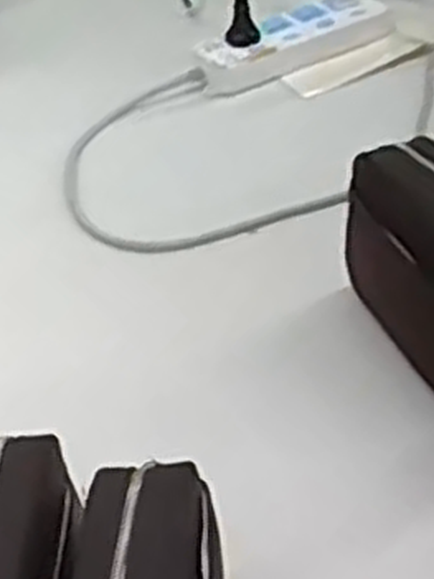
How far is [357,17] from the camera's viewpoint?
41.83 inches

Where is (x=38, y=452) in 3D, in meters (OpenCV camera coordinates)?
(-0.094, 0.085, 0.532)

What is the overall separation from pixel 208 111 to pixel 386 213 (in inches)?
15.03

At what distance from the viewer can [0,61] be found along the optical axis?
111.1 centimetres

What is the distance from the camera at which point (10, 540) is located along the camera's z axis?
1.604 feet

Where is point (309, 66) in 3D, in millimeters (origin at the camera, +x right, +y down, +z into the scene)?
(88, -209, 1030)

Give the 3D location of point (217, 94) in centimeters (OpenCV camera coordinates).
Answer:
(-0.1, -18.2, 102.2)

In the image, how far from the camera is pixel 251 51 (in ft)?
3.33

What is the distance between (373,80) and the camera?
1052mm

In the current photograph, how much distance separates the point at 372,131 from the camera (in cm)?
104.1

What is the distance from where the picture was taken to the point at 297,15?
1.06 m

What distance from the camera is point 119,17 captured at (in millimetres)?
1191

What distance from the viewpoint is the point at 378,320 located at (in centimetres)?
73.9

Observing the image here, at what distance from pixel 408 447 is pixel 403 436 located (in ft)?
0.04

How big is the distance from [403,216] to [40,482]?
29.2 cm
